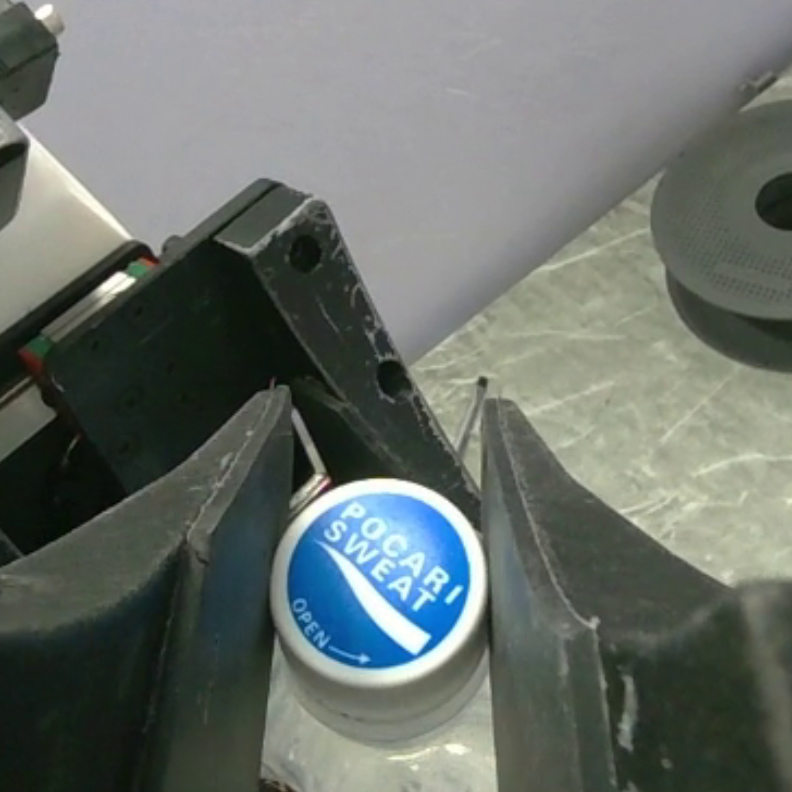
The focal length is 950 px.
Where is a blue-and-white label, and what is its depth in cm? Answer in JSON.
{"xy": [377, 566], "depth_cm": 12.6}
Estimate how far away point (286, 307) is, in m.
0.183
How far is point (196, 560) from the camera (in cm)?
8.6
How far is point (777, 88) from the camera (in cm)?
80.6
